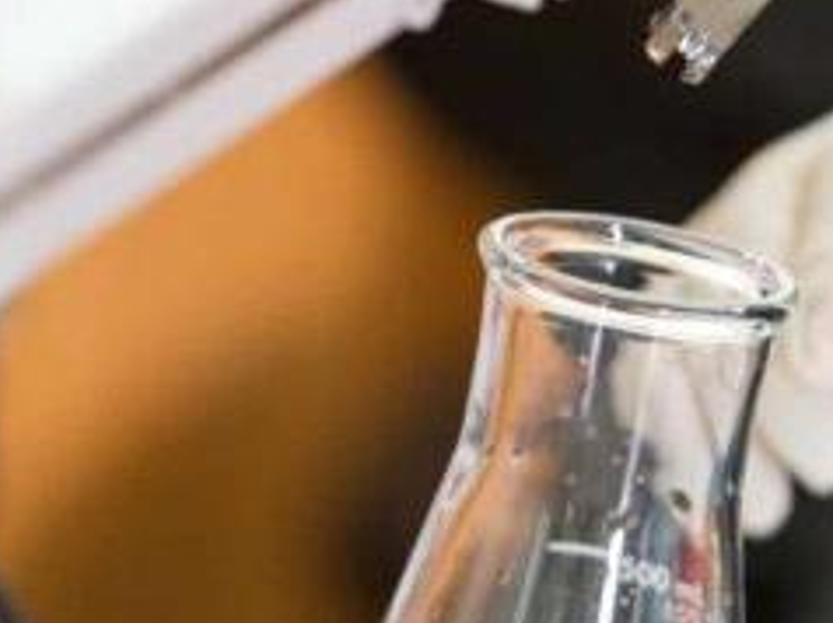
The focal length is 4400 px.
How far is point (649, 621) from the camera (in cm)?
72.9
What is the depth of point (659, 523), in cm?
73.3
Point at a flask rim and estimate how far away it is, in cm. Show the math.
Location: (638, 246)
Edge pixels: (481, 243), (792, 302)
Apparent size = sqrt((792 - 481)^2 + (302 - 243)^2) = 317 px
Physical size: about 5.3 cm
Distance = focal length * physical size / apparent size = 4400 * 5.3 / 317 = 73.6 cm
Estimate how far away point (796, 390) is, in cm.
90.1
